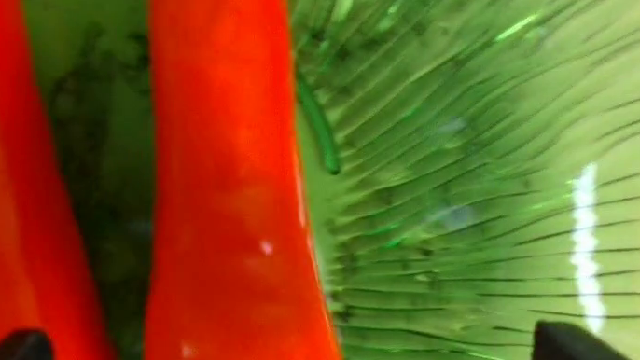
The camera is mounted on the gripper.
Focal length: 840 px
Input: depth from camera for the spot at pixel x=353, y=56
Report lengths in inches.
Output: Roughly 7.0 in.
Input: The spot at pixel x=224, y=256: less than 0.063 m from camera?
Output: no
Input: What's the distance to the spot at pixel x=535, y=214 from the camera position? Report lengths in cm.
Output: That's 18.0 cm.
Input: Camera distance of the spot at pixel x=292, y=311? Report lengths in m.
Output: Depth: 0.148 m.
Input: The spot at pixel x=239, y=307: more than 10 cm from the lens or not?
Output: yes
